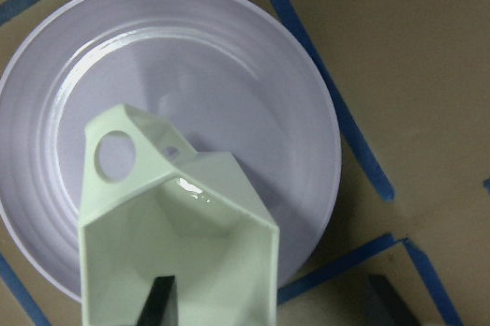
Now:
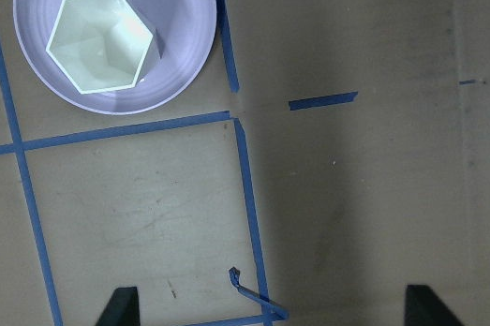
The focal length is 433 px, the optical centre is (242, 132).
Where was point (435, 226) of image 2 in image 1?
out of view
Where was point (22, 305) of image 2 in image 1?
out of view
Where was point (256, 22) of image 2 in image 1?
[386, 80]
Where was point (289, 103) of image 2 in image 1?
[485, 184]
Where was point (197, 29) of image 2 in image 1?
[297, 129]
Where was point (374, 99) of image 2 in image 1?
out of view
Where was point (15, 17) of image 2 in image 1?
[9, 228]
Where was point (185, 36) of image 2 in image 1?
[282, 145]
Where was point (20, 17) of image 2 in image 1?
[17, 221]
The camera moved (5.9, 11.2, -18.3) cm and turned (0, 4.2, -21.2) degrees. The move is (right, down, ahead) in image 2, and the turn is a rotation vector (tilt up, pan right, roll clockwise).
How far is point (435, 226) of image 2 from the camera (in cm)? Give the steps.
In image 1: out of view, so can't triangulate
Depth by eye ≈ 48.4 cm
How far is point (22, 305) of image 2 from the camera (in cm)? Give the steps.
In image 1: out of view, so can't triangulate
Depth by eye ≈ 49.8 cm
